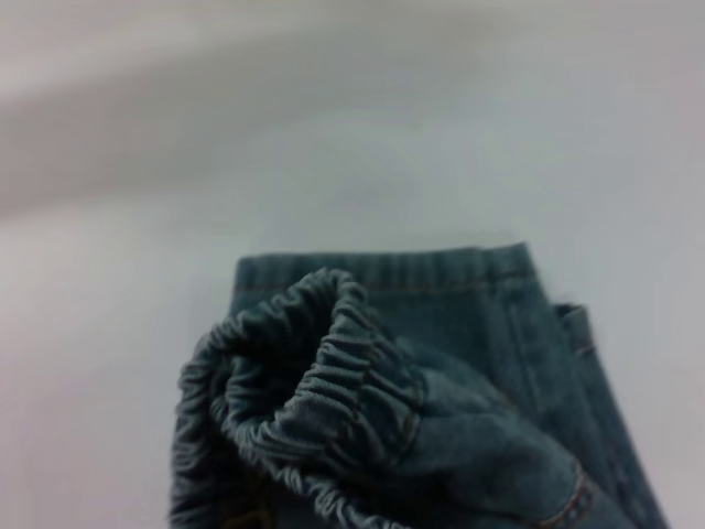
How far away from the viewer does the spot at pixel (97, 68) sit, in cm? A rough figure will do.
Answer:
33 cm
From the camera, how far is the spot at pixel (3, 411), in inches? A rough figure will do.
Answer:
10 in
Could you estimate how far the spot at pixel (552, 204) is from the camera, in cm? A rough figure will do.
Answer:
34 cm
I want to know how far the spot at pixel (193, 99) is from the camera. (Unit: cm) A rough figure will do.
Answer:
33 cm
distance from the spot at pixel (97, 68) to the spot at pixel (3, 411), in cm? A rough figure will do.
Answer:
17 cm
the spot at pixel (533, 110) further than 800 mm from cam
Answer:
Nope
